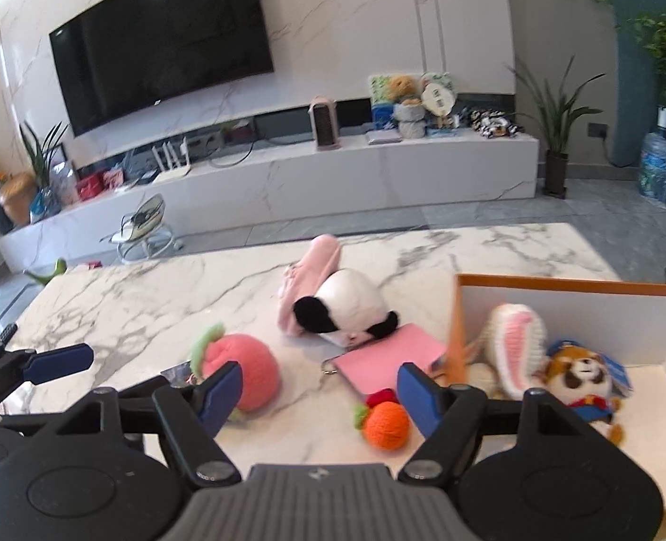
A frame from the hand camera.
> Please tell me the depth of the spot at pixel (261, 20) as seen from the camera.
126.2cm.
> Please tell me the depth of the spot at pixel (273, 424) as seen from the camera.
32.0cm.
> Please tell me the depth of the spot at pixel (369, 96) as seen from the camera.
156.5cm.
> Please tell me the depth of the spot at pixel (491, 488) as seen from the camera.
4.8cm.
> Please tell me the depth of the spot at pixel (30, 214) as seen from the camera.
166.7cm.
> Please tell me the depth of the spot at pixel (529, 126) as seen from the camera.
157.5cm.
